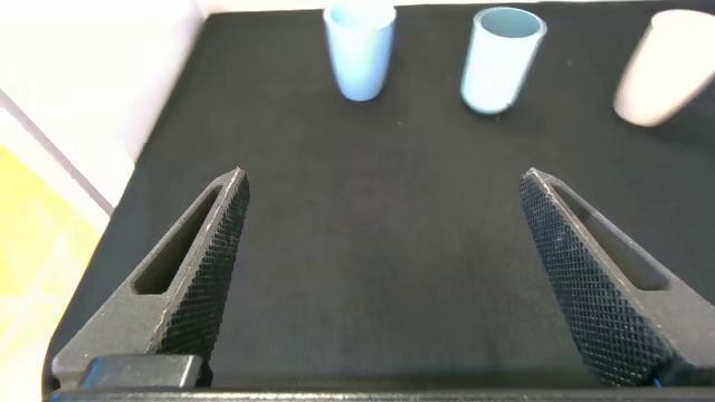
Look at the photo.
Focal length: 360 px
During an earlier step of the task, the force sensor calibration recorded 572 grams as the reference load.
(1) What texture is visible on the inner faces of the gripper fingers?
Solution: A fine, bumpy grid texture
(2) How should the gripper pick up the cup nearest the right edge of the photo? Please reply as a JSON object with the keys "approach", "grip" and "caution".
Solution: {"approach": "move over the cup with the fingers open on either side", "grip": "close gently on the outer walls", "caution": "avoid tipping it or knocking the neighbouring cup"}
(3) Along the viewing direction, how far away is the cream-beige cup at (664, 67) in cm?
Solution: 36.3
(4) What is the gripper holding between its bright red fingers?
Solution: The fingers are grey and black, not red, and hold nothing.
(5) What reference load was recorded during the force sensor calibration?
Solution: The recorded reference load was 572 grams.
